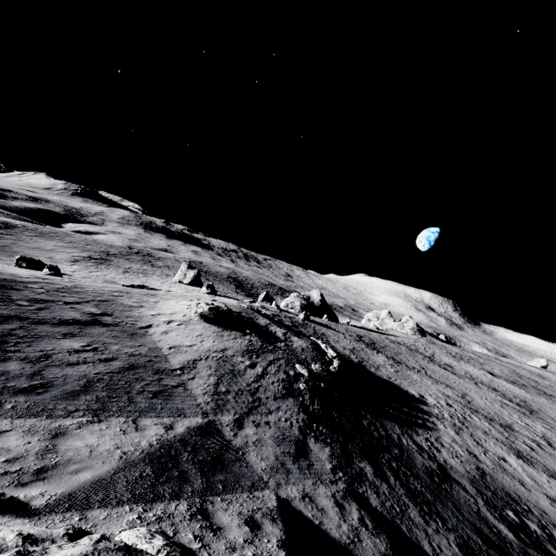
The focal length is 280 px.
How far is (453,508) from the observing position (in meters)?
11.8

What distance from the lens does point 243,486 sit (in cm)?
771

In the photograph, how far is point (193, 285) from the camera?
196ft

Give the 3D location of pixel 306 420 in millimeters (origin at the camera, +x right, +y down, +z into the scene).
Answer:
(1435, 7221, 14133)

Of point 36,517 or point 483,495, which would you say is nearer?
point 36,517

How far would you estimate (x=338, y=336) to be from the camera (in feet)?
137

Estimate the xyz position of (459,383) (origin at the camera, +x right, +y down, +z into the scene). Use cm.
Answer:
(2568, 1496, 3941)

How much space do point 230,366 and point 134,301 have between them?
1120 cm

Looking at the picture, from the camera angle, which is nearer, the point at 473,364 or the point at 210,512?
the point at 210,512

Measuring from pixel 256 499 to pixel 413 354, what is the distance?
5149 cm

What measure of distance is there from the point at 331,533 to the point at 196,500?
3.83 meters

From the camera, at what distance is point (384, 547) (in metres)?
7.53

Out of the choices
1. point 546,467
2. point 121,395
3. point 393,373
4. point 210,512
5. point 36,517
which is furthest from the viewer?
point 393,373

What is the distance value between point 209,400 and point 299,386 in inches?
275

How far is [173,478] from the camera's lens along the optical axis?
654 centimetres

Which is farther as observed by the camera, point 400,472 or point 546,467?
point 546,467

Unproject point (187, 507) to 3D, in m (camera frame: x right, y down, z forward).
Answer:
(-1.87, 4.73, 5.73)

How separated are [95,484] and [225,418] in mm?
6554

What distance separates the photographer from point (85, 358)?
1102cm

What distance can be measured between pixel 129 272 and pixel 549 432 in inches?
2655

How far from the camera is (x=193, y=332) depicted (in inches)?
727

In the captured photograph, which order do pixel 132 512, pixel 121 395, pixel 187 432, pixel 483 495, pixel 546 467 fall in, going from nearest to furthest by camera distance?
pixel 132 512 → pixel 187 432 → pixel 121 395 → pixel 483 495 → pixel 546 467

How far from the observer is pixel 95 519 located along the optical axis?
176 inches
